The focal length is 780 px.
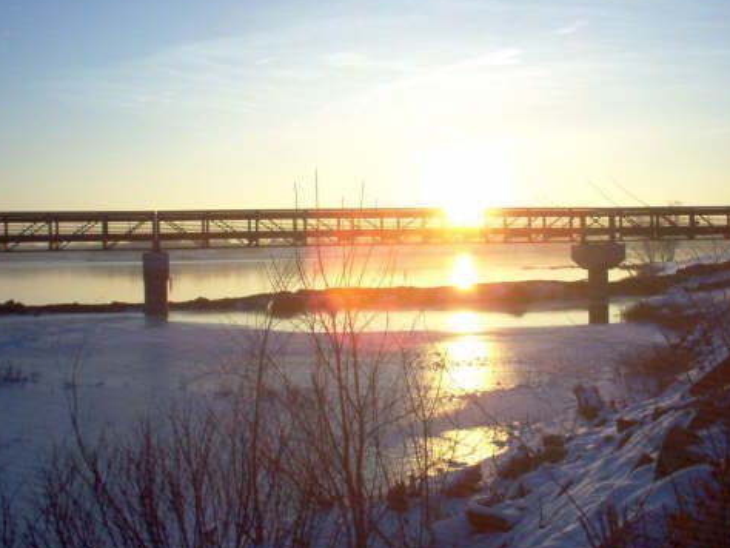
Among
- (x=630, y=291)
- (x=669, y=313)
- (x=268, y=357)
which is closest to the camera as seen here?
(x=268, y=357)

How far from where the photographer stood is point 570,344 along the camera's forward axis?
20.5m

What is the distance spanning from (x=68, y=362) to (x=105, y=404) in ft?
21.5

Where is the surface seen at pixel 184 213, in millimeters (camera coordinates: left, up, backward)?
(9859, 3327, -42993)

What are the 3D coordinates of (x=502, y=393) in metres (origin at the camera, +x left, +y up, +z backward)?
(-2.41, -2.09, -13.63)

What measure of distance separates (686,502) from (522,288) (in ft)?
120

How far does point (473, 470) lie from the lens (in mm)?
8024

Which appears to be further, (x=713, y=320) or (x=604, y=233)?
(x=604, y=233)

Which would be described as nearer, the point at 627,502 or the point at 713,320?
the point at 627,502

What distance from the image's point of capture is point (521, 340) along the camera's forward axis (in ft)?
72.7

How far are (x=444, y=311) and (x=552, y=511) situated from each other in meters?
28.7

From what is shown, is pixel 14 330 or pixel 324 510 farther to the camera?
pixel 14 330

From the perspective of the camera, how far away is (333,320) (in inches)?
181

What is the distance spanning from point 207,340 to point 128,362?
162 inches

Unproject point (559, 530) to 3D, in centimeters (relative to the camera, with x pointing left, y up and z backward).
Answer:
(-134, -176, -536)

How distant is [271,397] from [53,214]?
39758mm

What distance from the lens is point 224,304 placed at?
3693cm

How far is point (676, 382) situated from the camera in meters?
9.15

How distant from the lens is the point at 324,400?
520 centimetres

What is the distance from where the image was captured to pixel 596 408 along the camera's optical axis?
997 centimetres

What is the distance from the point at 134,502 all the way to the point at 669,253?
52.1 meters

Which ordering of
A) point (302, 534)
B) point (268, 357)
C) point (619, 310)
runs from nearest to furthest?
point (302, 534) → point (268, 357) → point (619, 310)

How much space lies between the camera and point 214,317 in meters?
33.0
